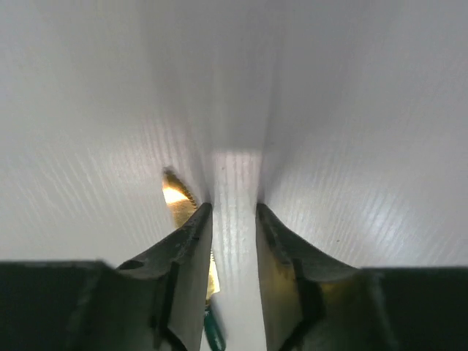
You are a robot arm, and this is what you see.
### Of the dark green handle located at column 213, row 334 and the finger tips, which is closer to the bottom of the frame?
The dark green handle located at column 213, row 334 is closer to the bottom edge than the finger tips.

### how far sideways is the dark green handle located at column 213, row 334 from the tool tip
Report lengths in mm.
16 millimeters to the left or so.

